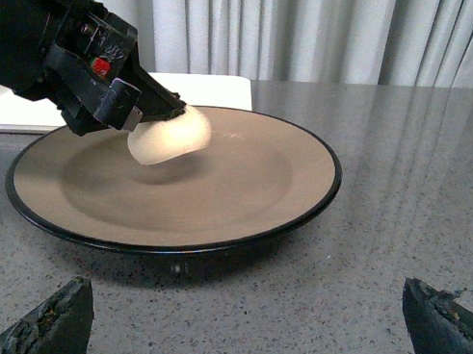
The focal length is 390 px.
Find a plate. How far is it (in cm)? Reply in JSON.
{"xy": [267, 175], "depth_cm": 29.5}
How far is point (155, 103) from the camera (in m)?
0.255
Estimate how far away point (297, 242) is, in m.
0.265
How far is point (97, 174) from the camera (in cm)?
29.5
